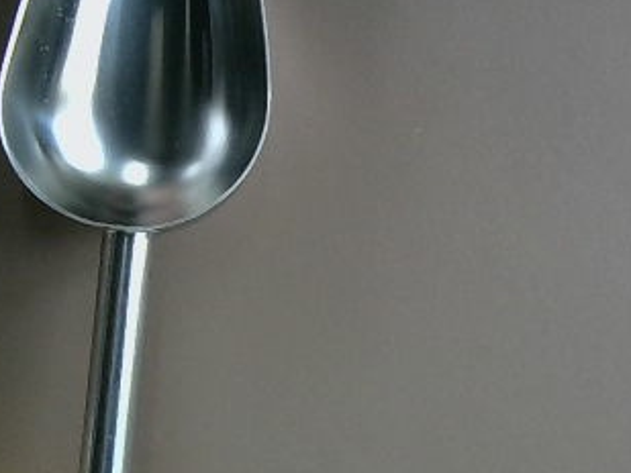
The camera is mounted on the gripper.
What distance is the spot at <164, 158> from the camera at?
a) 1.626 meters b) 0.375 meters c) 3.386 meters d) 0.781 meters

b

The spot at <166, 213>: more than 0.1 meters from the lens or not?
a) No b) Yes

b

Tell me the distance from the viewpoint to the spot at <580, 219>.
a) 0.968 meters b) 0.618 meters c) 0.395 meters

c

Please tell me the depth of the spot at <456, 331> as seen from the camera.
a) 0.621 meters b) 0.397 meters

b

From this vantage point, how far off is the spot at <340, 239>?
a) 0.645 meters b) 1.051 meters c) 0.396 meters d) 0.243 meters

c

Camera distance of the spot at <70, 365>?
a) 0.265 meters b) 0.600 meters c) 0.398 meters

c

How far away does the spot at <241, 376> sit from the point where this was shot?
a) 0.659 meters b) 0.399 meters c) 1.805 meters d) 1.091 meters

b

